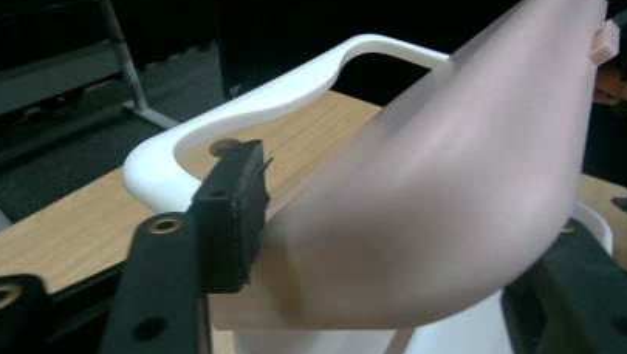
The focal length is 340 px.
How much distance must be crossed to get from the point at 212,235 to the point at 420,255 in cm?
4.8

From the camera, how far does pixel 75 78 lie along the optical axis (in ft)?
4.92

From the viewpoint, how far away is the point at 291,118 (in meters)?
0.57

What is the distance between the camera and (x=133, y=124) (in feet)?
5.66

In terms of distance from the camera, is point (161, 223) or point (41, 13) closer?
point (161, 223)

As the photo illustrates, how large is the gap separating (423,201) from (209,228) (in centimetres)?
5.0

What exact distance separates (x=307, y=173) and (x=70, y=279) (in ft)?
0.93

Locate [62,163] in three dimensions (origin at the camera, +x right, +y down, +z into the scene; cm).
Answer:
(-110.5, -6.2, 148.8)

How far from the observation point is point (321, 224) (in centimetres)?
7.5

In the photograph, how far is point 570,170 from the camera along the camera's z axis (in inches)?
2.85

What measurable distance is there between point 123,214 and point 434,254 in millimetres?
417

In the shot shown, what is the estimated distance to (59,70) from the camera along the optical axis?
144.6 centimetres

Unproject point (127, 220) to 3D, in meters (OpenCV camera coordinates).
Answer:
(-0.216, 0.050, 0.392)

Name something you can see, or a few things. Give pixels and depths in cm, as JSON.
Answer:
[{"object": "pink lid", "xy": [455, 198], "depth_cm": 6.4}]

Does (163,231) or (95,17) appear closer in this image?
(163,231)

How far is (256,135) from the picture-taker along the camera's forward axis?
528 millimetres

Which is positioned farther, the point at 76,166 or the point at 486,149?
the point at 76,166

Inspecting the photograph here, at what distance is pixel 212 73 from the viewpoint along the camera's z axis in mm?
2192
